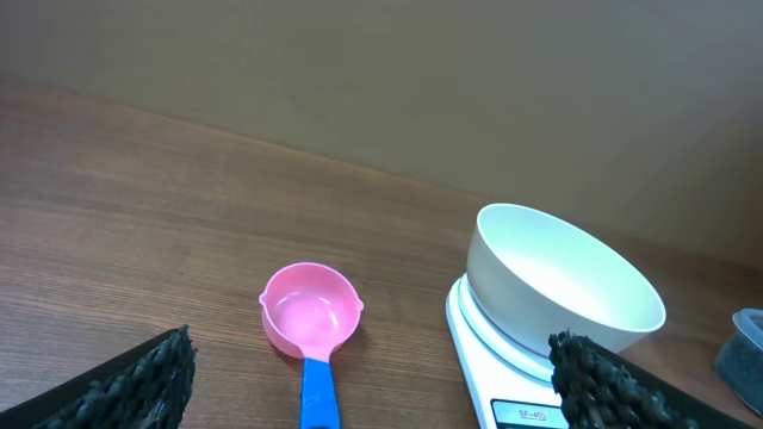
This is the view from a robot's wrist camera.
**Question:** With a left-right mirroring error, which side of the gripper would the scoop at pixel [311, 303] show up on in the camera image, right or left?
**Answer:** Right.

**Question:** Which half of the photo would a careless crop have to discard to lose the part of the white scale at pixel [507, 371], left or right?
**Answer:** Right.

